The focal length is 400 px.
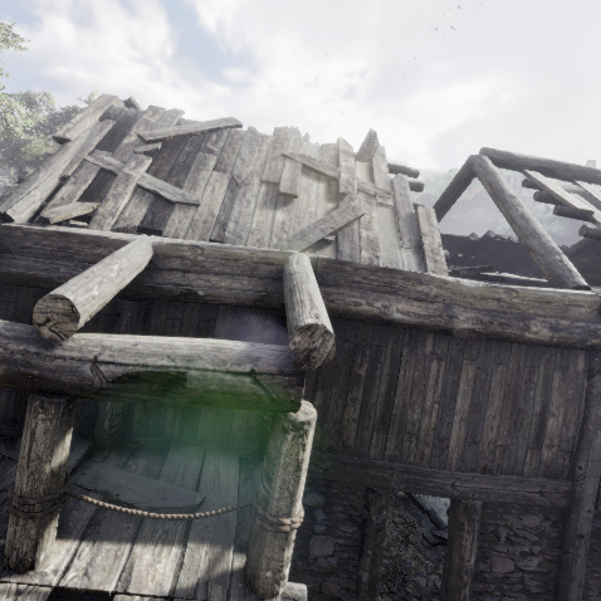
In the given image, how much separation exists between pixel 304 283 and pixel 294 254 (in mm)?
1279

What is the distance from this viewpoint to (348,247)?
23.5ft

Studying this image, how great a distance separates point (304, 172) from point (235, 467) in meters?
5.93

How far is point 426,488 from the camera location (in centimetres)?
631

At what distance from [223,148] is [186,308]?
4.48 meters

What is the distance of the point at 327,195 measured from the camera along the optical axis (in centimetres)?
816

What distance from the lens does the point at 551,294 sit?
20.4 feet

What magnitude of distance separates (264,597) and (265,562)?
35cm

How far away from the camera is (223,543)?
14.3 feet

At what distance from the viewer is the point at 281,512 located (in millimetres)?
3774

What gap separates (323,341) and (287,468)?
1229 mm

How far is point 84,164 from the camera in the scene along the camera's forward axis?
24.1 feet

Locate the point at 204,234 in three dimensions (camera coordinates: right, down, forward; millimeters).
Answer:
(-1646, -1127, 6720)

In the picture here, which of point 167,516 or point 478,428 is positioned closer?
point 167,516

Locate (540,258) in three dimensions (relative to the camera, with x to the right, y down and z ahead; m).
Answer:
(4.30, -0.77, 7.49)

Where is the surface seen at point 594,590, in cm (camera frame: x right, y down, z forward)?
(463, 458, 677)

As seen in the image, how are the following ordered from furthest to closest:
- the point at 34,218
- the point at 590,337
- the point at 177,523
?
the point at 34,218 > the point at 590,337 > the point at 177,523

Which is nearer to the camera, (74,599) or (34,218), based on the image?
(74,599)

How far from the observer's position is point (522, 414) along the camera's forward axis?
6.37 meters

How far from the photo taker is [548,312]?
20.4 ft

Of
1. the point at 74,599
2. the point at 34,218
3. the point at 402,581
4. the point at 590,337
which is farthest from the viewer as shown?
the point at 402,581

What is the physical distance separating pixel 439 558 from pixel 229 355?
899 cm

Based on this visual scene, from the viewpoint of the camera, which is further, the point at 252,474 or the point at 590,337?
the point at 590,337
